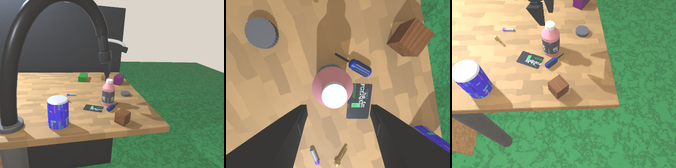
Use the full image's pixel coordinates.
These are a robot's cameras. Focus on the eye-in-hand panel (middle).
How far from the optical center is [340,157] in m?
0.297

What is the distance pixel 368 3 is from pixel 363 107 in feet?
0.710

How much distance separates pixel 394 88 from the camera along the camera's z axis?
27.9 centimetres

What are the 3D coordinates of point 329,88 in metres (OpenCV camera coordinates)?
(-0.009, 0.005, 0.137)

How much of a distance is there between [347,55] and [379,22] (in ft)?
0.294

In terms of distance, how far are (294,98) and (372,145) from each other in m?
0.230

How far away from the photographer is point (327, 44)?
24.3cm

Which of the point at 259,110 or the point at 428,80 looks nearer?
the point at 259,110

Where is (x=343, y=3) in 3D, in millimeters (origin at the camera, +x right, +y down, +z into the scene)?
(11, -152, 229)

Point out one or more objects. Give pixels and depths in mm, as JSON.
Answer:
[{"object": "bolt", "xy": [337, 161], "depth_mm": 300}, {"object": "cap", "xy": [261, 33], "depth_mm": 214}, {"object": "cube", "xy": [410, 38], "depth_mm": 209}, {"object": "battery", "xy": [314, 156], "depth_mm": 290}, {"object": "bottle", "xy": [333, 88], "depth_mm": 137}, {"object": "card", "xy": [359, 102], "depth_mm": 278}]

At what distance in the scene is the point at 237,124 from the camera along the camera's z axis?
0.264 meters

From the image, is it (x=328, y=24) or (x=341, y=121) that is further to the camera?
(x=341, y=121)

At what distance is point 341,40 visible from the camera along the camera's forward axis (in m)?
0.244

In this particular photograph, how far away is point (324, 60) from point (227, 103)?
0.222 meters

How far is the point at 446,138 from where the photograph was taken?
1.518m

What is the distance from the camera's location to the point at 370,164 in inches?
12.77

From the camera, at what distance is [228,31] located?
22.1 centimetres

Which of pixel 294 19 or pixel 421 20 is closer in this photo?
pixel 294 19
